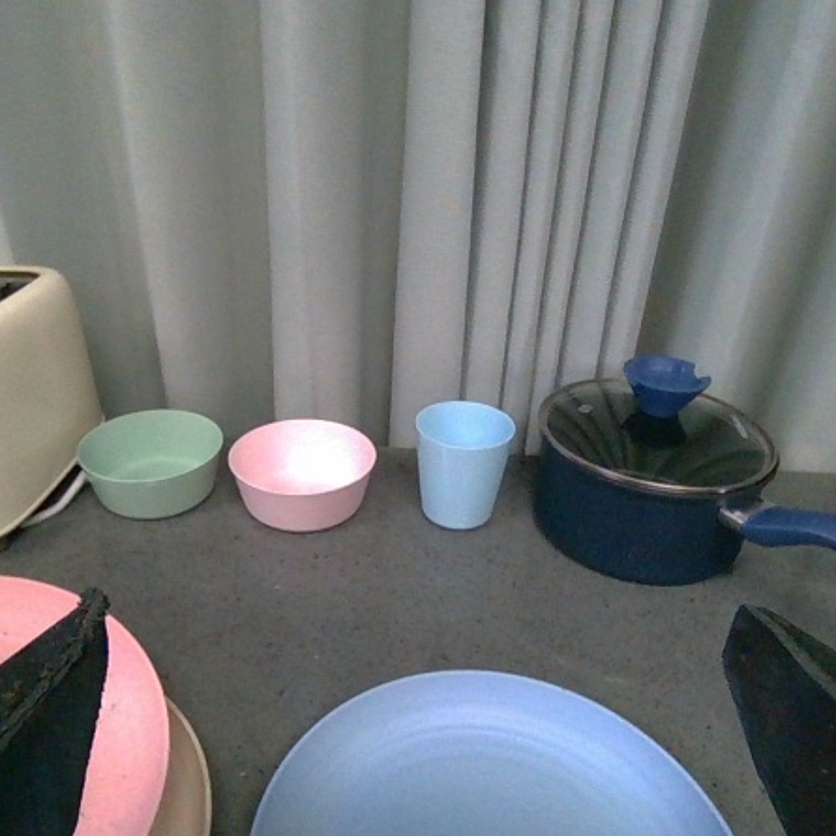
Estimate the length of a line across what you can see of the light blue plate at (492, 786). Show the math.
Physical span ~ 20.6 cm
Opposite edges: (270, 785), (696, 785)
Span in the image = 696 - 270 = 426 px
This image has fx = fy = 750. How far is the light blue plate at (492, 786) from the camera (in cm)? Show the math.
Depth = focal length * physical span / span in the image = 750 * 20.6 / 426 = 36.3 cm
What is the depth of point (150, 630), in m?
0.484
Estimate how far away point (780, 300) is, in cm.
60.4
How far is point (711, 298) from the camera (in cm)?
59.6
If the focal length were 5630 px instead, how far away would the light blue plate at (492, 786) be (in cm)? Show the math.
Depth = focal length * physical span / span in the image = 5630 * 20.6 / 426 = 272.2 cm
